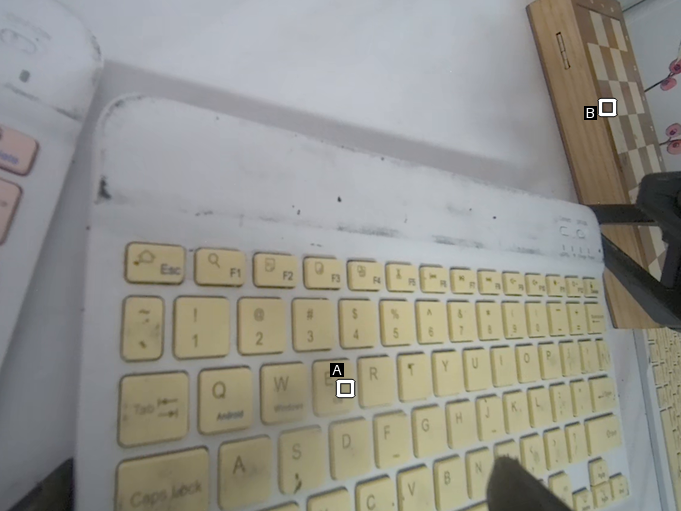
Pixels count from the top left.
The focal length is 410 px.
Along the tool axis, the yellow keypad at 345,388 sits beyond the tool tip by 3.1 cm.
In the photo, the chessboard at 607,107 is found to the right of the gripper.
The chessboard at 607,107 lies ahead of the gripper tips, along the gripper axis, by 24.0 cm.
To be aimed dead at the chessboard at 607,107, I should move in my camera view up.
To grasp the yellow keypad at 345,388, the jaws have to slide right.
